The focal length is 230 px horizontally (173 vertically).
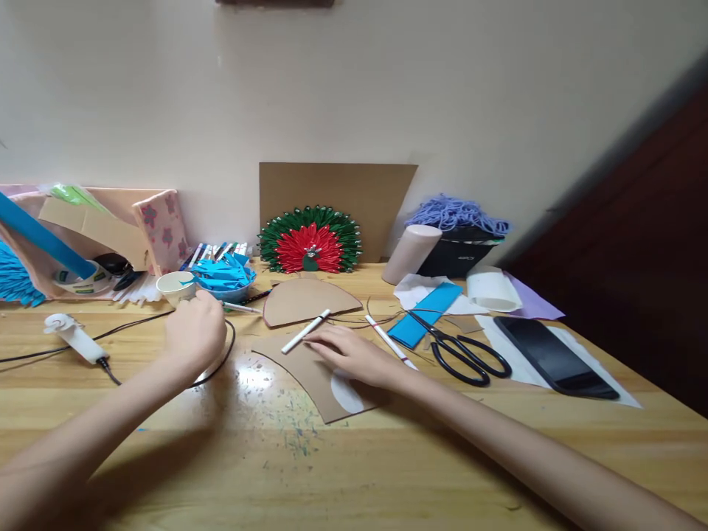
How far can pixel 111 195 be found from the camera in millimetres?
350

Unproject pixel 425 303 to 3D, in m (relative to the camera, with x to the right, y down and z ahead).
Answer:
(0.131, 0.100, 0.549)

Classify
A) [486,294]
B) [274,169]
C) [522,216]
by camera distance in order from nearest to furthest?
1. [274,169]
2. [486,294]
3. [522,216]

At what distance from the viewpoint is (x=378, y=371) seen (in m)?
0.30

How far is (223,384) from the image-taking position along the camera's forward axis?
0.938 feet

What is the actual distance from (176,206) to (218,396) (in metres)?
0.46

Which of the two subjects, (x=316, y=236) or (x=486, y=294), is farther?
(x=486, y=294)

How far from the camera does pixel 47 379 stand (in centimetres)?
20.7

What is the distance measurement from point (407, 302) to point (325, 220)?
28.0cm

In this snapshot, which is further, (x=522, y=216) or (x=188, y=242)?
(x=522, y=216)

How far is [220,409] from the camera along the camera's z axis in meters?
0.26

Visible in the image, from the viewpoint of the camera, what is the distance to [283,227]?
504mm

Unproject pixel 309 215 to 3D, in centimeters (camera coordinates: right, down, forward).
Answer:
(-9.7, -14.8, 51.1)

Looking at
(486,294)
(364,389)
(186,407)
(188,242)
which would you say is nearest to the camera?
(186,407)

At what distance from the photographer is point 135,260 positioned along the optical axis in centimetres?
32.0

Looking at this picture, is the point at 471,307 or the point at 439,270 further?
the point at 439,270

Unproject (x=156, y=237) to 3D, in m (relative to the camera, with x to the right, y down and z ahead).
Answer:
(-0.336, -0.066, 0.322)

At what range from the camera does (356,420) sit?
0.30 m

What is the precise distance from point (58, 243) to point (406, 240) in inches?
26.15

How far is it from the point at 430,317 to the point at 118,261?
66.7 centimetres

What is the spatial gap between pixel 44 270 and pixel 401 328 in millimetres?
675

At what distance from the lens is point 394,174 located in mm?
519

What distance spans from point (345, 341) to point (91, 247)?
2.018ft
